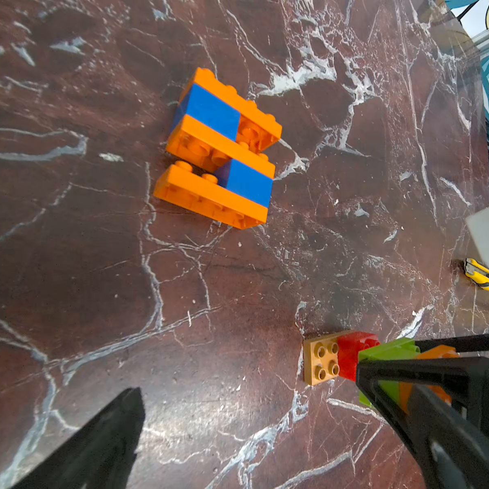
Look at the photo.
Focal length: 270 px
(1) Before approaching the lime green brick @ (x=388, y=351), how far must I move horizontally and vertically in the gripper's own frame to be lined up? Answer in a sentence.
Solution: The gripper should go 80 mm right and 62 mm down.
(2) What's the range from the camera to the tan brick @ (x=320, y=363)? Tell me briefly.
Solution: Approximately 226 mm.
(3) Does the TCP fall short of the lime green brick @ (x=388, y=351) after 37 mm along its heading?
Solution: yes
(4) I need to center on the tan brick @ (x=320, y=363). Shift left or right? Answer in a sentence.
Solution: The answer is right.
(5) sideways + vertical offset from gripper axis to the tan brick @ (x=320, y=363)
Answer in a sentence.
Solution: In gripper coordinates, pointing the fingers straight at the tan brick @ (x=320, y=363) calls for a shift of 39 mm right and 97 mm down.
